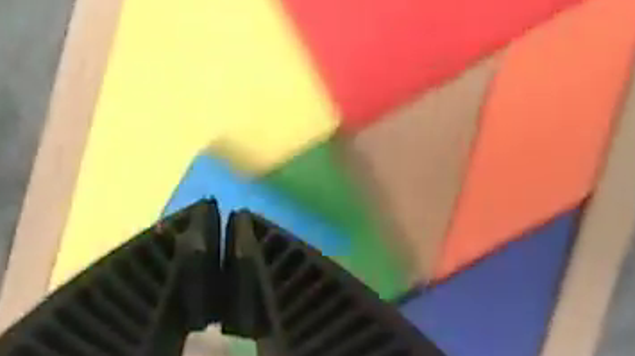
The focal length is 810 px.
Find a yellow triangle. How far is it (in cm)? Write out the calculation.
Location: (211, 67)
Opposite edges: (111, 53), (336, 111)
Size in the image = √((336 − 111)² + (111 − 53)²) = 232 px
True size ≈ 5.0 cm
Depth = focal length × true size ÷ size in the image = 810 × 5.0 ÷ 232 = 17.5 cm
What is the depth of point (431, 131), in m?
0.17
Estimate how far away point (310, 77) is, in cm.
17.4
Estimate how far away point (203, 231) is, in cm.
11.7
